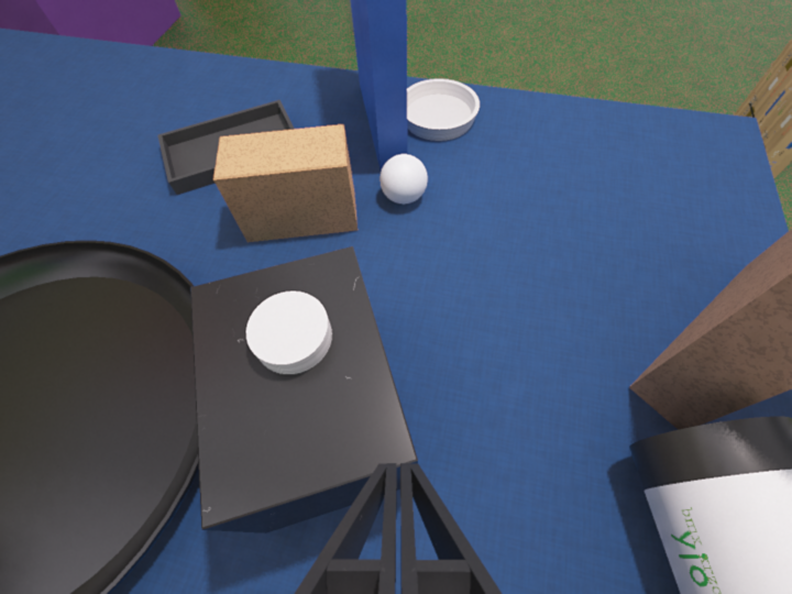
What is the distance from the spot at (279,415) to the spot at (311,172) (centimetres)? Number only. 12
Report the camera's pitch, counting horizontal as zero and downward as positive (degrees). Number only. 59
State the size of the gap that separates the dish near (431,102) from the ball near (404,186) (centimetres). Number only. 4
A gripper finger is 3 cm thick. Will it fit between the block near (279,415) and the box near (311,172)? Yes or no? yes
